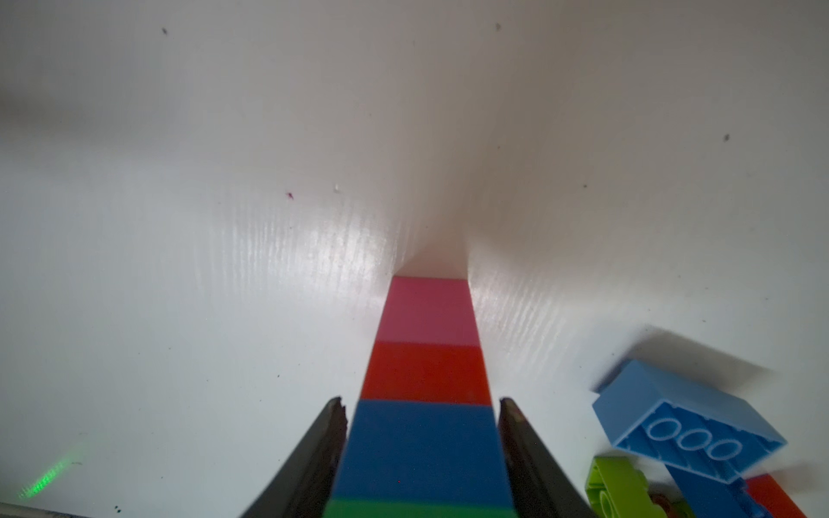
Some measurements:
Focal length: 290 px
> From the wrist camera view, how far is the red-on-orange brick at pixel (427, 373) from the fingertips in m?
0.028 meters
